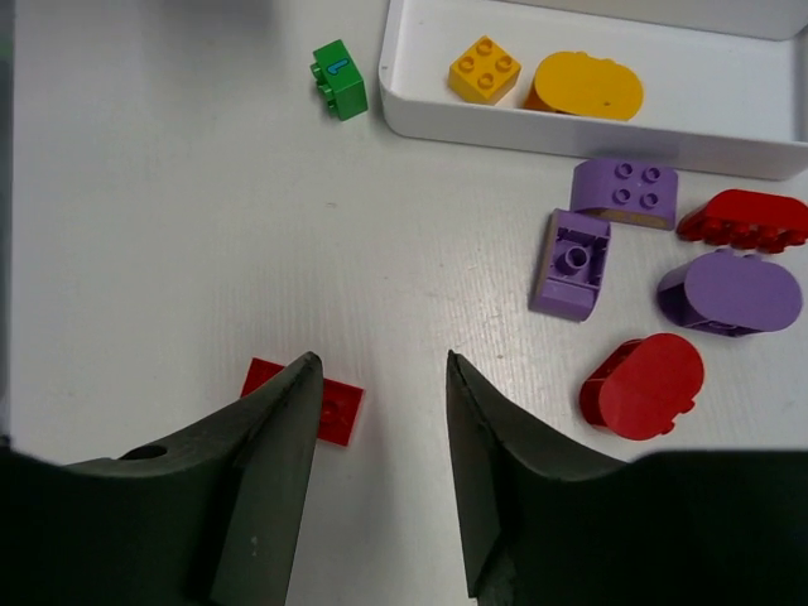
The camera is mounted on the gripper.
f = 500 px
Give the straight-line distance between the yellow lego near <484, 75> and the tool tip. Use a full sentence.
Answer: Right now, the yellow lego near <484, 75> is 22.1 cm from the gripper tips.
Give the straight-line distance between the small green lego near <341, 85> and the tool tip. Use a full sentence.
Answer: Right now, the small green lego near <341, 85> is 20.6 cm from the gripper tips.
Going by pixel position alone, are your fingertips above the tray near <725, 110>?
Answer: No.
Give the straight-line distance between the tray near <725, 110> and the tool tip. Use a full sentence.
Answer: Right now, the tray near <725, 110> is 30.4 cm from the gripper tips.
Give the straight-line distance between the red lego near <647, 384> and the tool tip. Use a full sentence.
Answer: Right now, the red lego near <647, 384> is 17.2 cm from the gripper tips.
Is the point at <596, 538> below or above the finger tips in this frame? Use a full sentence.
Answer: In the frame, the point at <596, 538> is below the finger tips.
